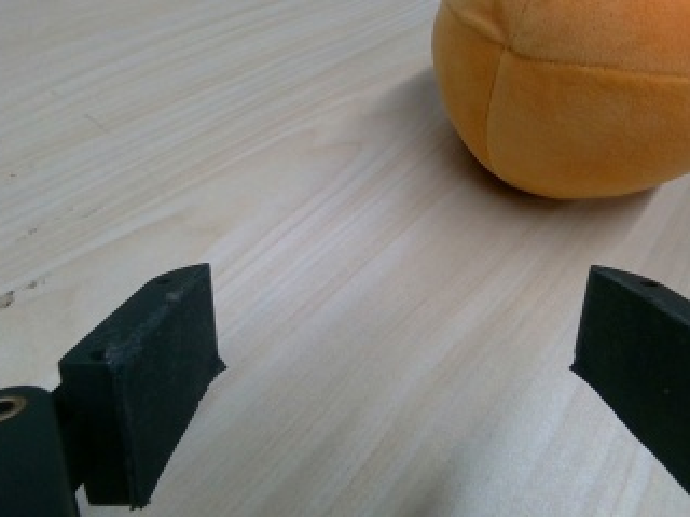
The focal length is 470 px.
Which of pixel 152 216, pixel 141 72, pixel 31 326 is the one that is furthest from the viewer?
pixel 141 72

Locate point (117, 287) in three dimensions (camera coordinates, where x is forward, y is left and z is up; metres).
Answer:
(0.161, 0.078, -0.010)

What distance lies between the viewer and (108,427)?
65 mm

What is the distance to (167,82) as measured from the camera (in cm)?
23.8

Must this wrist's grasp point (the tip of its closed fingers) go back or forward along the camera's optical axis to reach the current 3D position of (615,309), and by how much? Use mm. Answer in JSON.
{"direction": "back", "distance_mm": 28}

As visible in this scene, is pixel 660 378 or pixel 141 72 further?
pixel 141 72

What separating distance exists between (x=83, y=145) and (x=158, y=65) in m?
0.070

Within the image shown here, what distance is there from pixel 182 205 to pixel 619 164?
162mm

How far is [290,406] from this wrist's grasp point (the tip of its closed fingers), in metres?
0.054

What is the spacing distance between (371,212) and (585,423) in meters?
0.107

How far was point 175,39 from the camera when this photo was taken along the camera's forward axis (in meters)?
0.265

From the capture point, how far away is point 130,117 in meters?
0.219

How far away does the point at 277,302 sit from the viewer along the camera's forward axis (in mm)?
163

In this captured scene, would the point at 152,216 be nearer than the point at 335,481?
No

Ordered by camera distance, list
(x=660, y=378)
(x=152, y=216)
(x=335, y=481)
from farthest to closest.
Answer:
1. (x=152, y=216)
2. (x=335, y=481)
3. (x=660, y=378)

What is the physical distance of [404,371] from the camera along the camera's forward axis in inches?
5.93

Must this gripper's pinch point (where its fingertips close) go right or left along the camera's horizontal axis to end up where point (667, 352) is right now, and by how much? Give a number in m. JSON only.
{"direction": "right", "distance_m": 0.040}

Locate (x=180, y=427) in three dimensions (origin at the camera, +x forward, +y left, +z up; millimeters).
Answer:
(82, 29, -29)

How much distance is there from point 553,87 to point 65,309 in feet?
0.568

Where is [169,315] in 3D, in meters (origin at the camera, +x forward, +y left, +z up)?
(0.079, 0.029, -0.010)

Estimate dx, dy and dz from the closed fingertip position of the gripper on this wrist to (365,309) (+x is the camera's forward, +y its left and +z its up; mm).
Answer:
(51, 5, -10)

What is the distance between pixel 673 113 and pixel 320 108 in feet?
0.493

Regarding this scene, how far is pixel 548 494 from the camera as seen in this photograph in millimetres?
130

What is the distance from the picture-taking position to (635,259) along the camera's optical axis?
0.618 ft

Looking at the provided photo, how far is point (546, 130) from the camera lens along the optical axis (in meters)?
0.157

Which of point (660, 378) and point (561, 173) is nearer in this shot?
point (660, 378)

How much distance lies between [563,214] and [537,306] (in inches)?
2.15
